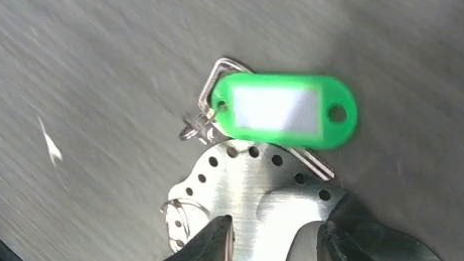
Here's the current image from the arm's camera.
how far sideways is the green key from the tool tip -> Right 0.005 metres.
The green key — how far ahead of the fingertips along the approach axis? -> About 0.019 metres.
